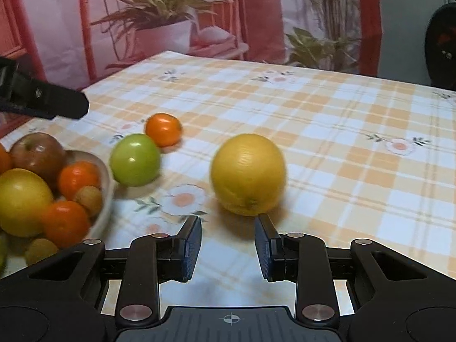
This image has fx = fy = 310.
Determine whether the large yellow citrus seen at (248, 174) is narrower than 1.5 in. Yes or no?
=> no
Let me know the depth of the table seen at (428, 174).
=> 8.9 in
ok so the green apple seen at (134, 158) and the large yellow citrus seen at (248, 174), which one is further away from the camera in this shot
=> the green apple
